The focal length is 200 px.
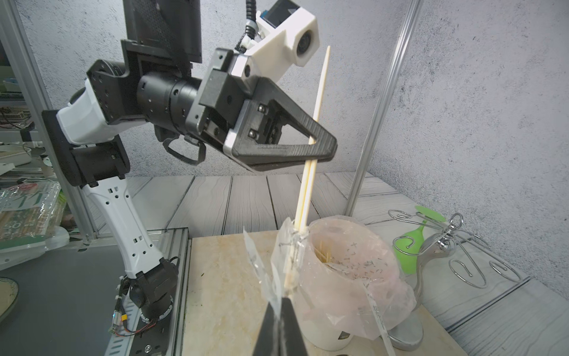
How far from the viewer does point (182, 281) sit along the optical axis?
0.567 meters

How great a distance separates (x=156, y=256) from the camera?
17.26 inches

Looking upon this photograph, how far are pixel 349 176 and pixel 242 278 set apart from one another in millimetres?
570

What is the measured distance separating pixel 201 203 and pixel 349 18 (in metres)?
0.720

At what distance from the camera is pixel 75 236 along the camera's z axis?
624 millimetres

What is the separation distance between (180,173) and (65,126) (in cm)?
36.2

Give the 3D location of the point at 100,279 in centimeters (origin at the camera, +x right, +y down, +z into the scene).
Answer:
(-48.6, 22.4, 53.4)

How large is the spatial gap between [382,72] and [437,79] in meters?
0.164

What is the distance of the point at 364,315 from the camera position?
0.350 m

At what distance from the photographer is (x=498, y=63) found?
1.560 feet

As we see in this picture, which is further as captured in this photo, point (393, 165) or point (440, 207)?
point (393, 165)

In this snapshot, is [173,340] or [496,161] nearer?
[173,340]

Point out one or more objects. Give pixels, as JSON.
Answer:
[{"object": "pink liner bag", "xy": [347, 267]}]

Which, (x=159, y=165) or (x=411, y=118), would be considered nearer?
(x=159, y=165)

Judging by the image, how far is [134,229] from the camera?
403 mm

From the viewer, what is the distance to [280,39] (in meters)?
0.175

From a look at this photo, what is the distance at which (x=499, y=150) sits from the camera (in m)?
0.481

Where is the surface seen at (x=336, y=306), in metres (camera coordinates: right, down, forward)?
(0.102, 0.201, 0.370)
